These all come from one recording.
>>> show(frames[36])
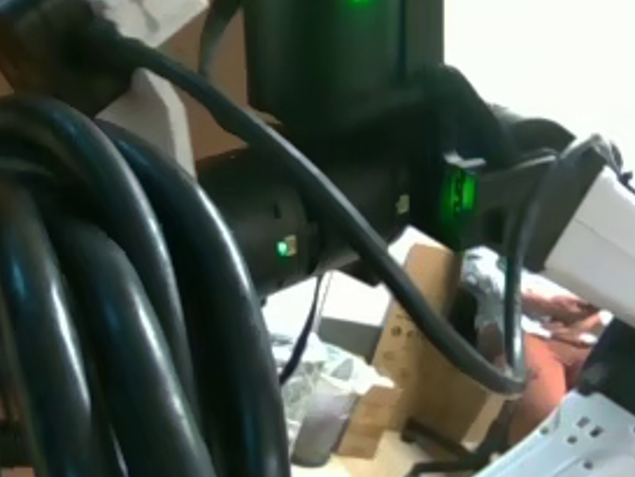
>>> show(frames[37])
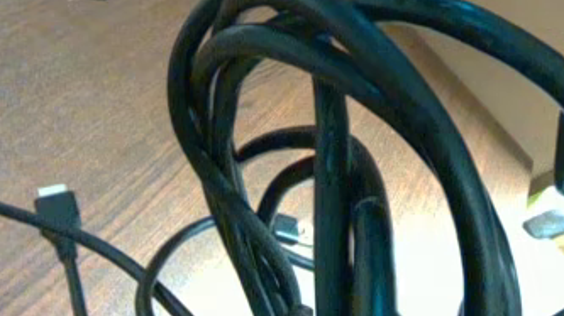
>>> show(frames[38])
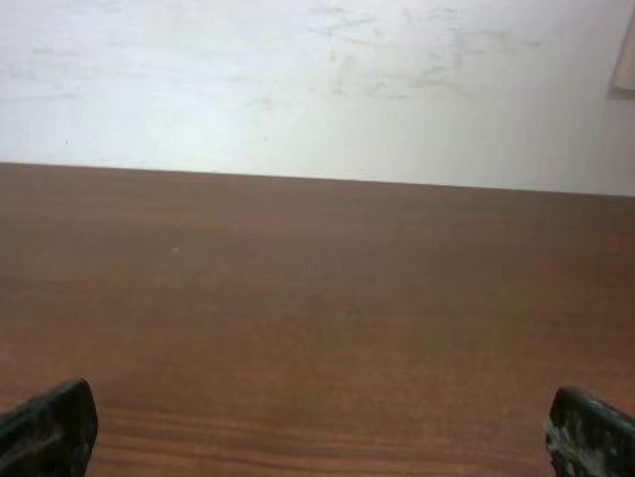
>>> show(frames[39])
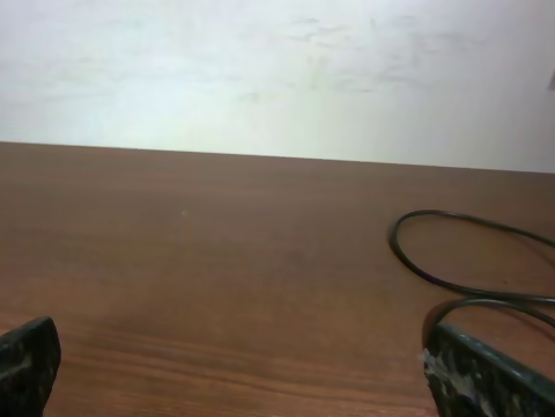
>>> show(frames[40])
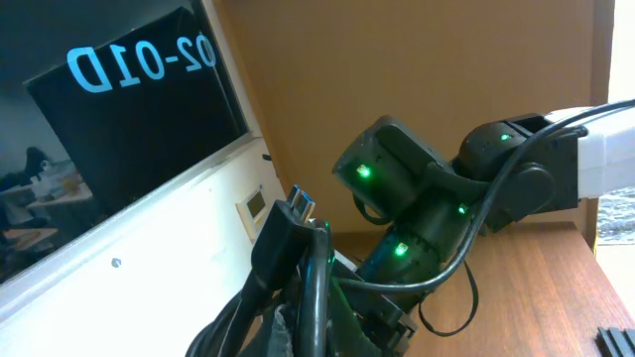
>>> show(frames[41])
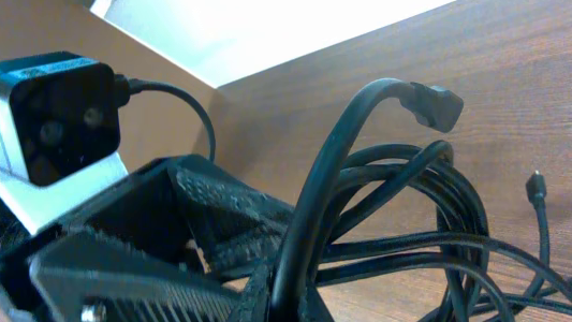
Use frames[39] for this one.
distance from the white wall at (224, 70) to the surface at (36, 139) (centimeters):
37
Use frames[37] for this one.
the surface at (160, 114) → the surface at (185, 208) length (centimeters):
9
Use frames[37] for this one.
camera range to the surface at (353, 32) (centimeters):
9
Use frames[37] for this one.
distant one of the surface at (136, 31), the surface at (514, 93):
surface at (514, 93)
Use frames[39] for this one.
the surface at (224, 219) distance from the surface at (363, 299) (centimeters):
19
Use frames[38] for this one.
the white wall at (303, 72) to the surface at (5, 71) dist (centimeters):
37
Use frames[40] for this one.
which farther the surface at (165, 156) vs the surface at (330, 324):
surface at (165, 156)
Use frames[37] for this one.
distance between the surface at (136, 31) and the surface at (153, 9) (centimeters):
4
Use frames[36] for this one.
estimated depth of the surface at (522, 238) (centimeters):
32
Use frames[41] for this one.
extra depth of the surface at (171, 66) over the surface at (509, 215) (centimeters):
63
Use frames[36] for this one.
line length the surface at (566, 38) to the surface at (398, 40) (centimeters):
267
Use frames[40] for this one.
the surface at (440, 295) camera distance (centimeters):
72
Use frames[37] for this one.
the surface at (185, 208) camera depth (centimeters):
46
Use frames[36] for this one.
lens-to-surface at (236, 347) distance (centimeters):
8
